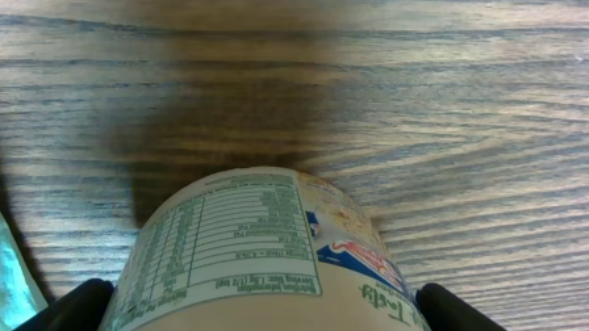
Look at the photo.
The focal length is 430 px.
- farther target (the spot at (32, 34), the spot at (162, 329)): spot at (32, 34)
- nearer item, the spot at (37, 276) vs the spot at (4, 78): spot at (4, 78)
- the spot at (330, 46) distance from viewpoint (m): 0.098
- depth to the spot at (150, 89) (m): 0.097
- depth at the spot at (330, 95) (m): 0.102
- spatial distance the spot at (330, 46) to the spot at (330, 95) (m): 0.011
